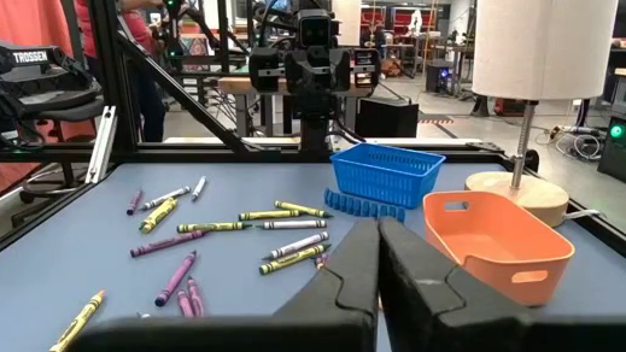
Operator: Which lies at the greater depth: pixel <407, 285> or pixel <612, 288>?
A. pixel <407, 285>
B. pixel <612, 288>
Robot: B. pixel <612, 288>
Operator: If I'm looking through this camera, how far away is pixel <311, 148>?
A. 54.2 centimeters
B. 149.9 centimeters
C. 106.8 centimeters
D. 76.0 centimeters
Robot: D. 76.0 centimeters
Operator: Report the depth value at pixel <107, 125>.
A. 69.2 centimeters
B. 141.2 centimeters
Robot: A. 69.2 centimeters
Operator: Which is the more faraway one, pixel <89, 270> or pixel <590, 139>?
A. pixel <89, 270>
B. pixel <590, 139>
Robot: B. pixel <590, 139>
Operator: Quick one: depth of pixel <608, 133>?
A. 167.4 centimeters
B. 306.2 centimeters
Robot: B. 306.2 centimeters
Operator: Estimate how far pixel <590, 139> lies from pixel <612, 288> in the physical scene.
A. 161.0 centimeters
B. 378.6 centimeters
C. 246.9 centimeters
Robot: B. 378.6 centimeters
